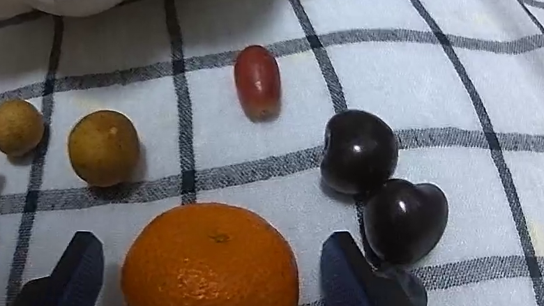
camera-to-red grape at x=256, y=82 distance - 15.6 cm
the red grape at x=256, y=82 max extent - 2.9 cm
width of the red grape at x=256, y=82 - 1.7 cm
